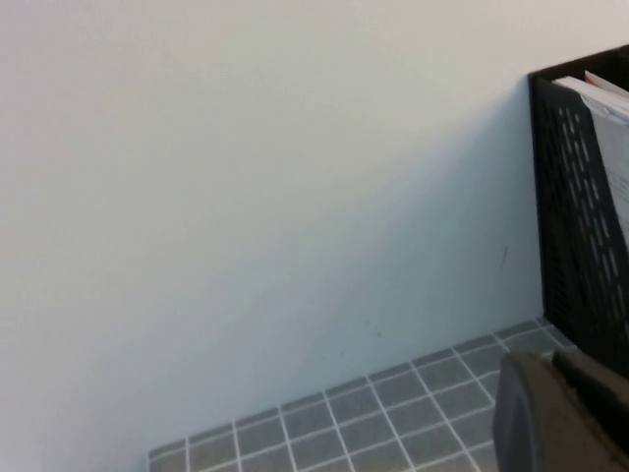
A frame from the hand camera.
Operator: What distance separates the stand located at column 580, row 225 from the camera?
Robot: 56.3 cm
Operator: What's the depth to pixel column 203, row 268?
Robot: 57.2 cm
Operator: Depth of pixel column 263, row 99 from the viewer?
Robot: 51.9 cm
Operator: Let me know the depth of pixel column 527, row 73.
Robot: 57.2 cm
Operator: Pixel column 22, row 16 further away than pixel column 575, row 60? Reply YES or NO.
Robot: NO
